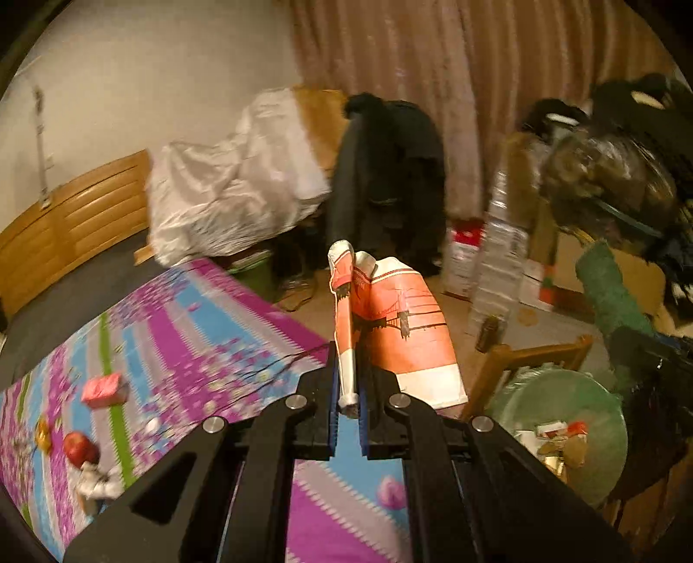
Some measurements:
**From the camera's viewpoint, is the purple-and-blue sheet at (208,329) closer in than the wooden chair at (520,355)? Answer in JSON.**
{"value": false}

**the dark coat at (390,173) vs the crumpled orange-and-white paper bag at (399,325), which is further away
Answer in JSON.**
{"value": "dark coat"}

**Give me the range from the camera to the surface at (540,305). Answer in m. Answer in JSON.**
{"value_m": 0.634}

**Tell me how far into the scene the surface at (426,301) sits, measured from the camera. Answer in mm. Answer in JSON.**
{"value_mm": 133}

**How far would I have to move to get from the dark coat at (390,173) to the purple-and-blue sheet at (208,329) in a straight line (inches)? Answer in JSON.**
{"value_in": 36.3}

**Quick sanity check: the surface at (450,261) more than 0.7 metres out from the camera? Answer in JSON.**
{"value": true}

